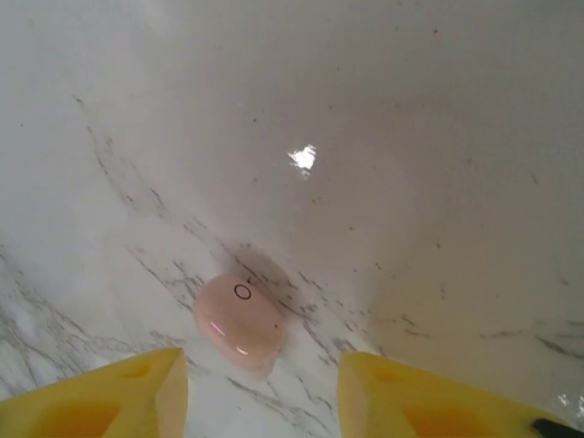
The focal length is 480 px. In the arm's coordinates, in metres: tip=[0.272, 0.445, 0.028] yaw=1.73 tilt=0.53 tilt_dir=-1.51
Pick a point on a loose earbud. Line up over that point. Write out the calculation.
Loose earbud: at (239, 318)
Where the gripper would land: (289, 335)
Offset right in the image: about -0.009 m
Offset up in the image: about 0.005 m
Image right, in the arm's axes = (cos(yaw), sin(yaw)) = (cos(1.73), sin(1.73)) = (-0.159, 0.987)
Image up, in the arm's axes = (-sin(yaw), cos(yaw)) = (-0.987, -0.159)
Move = offset right * image right + offset up * image up = -0.009 * (-0.159, 0.987) + 0.005 * (-0.987, -0.159) = (-0.004, -0.010) m
New position = tip + move = (0.272, 0.445) + (-0.004, -0.010) = (0.268, 0.435) m
Distance to move = sqrt((-0.004)^2 + (-0.010)^2) = 0.011 m
Already lined up (within 0.02 m)? 0.011 < 0.02, so yes
